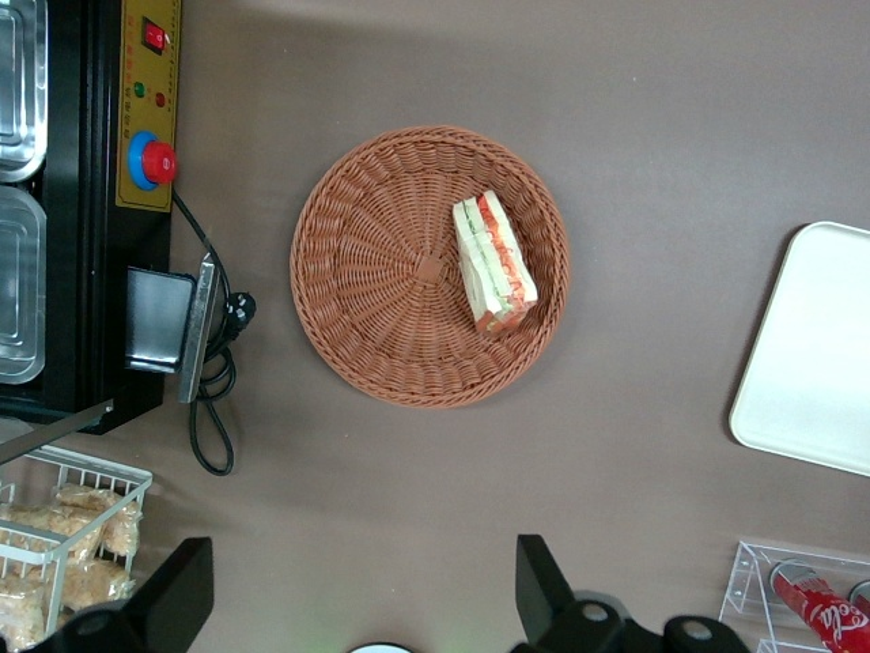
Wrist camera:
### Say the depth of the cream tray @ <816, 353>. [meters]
0.593 meters

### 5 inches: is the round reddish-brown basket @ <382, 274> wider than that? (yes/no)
yes

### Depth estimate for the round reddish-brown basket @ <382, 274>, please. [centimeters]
59.0 centimeters

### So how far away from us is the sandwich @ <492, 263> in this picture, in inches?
19.7 inches

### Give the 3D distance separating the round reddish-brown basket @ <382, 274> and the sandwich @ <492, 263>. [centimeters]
14.5 centimeters

